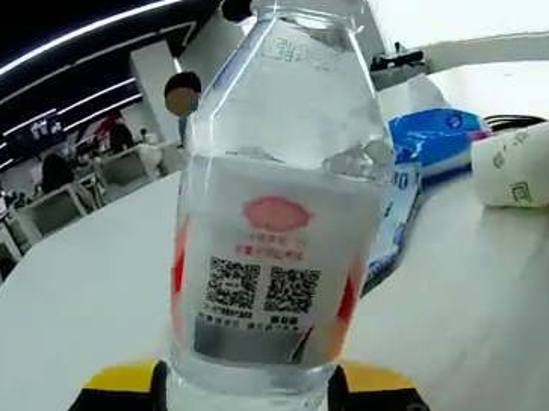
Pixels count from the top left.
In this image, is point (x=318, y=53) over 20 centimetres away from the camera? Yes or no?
No
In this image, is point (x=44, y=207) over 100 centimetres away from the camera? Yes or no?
Yes
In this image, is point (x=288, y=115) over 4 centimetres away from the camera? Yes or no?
Yes
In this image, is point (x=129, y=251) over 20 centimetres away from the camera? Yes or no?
Yes
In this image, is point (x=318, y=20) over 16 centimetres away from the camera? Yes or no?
No
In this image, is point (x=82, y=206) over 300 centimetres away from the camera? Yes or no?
No
